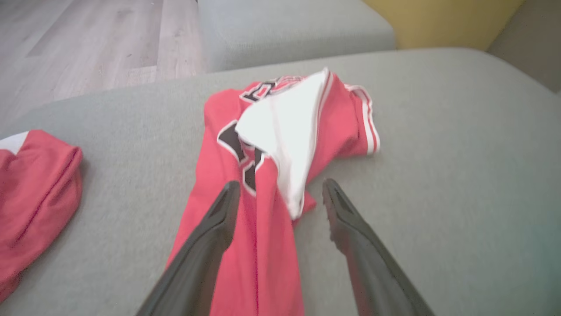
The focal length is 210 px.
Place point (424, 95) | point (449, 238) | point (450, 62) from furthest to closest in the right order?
point (450, 62) > point (424, 95) > point (449, 238)

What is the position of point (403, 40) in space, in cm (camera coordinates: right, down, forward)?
(40.1, -41.2, 67.8)

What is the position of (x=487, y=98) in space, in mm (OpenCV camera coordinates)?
(370, -123, 365)

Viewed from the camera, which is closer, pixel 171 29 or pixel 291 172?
pixel 291 172

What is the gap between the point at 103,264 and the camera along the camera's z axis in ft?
0.619

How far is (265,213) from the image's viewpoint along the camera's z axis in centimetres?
16.6

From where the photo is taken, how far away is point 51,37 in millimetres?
1238

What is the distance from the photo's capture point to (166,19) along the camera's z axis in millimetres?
1406

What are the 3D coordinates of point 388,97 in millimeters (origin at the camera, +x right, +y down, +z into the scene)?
(172, -112, 338)

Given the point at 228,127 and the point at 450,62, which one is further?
the point at 450,62

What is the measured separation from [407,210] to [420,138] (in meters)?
0.117

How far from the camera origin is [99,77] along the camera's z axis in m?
0.999

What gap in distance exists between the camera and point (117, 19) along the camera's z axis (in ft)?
4.582

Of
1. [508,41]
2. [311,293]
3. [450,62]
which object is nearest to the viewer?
[311,293]

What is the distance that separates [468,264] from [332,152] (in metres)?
0.181

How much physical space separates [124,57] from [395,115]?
4.530 feet

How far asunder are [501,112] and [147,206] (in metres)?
0.543

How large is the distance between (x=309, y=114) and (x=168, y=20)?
5.578 feet

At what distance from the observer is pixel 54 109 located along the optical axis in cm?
31.7

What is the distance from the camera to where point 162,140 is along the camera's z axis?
0.895ft

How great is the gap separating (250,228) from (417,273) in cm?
16.8

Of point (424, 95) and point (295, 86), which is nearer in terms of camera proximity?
point (295, 86)

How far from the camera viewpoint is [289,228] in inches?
7.09
